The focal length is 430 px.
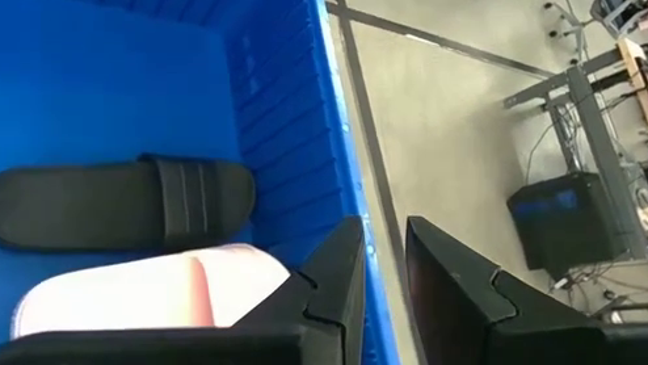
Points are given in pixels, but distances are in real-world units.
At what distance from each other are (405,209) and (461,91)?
39.84 inches

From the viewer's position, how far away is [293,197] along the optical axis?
494mm

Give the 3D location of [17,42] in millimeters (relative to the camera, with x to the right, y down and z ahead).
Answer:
(-320, -147, 460)

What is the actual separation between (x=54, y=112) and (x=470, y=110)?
8.003 ft

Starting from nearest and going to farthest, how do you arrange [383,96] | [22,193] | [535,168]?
[22,193] → [383,96] → [535,168]

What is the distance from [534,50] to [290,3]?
3.558 meters

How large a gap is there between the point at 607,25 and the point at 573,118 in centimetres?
120.8

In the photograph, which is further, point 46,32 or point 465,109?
point 465,109

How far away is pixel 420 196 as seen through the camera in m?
2.070

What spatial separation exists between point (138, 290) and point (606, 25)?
13.112 ft

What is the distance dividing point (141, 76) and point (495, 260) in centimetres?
218.1

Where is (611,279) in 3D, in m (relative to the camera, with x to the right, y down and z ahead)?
(2.128, 0.715, 3.016)

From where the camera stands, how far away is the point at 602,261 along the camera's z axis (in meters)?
2.190

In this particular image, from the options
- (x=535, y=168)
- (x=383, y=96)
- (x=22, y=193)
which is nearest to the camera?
(x=22, y=193)

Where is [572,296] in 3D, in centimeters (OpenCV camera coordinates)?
(162.2, 74.1, 269.0)

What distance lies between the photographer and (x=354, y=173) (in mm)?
440

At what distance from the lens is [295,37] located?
487mm

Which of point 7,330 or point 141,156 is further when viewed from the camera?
point 141,156

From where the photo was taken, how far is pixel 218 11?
0.568 m

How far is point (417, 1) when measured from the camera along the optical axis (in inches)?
100.22

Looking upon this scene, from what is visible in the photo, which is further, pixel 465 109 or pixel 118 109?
pixel 465 109

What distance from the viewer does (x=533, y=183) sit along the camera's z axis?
107.68 inches

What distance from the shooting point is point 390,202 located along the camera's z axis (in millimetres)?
1935
